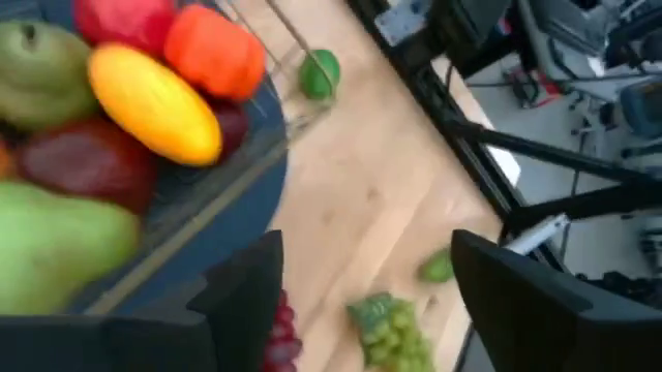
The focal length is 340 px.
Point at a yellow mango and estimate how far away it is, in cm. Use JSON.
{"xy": [155, 103], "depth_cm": 21.6}
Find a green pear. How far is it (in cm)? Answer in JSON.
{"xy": [47, 243], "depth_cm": 16.5}
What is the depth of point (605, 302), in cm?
6.1
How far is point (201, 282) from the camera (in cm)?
7.0
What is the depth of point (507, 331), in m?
0.08
